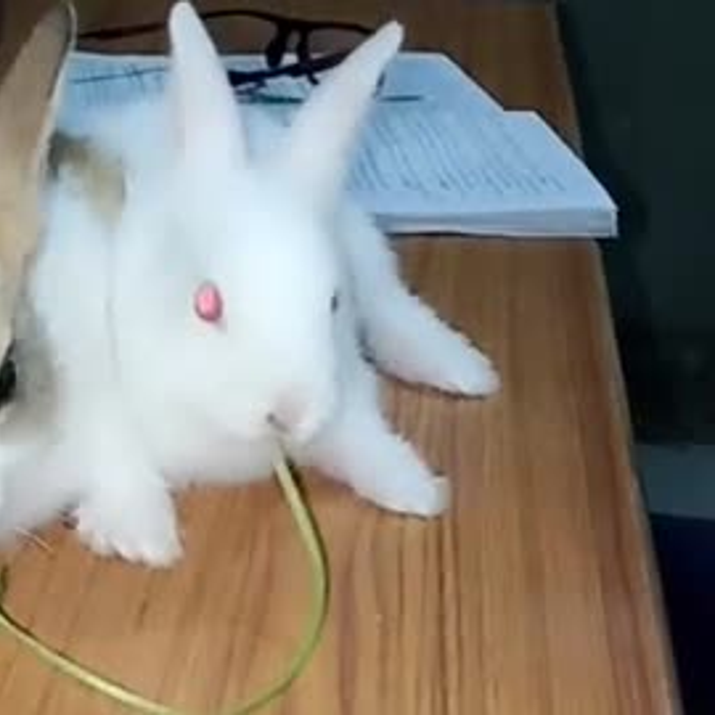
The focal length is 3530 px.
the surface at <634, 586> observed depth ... 1.14 m.
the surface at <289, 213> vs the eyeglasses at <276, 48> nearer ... The surface at <289, 213>.
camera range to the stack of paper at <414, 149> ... 1.53 m.
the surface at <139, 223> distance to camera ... 1.18 m.
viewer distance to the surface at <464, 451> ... 1.24 m.
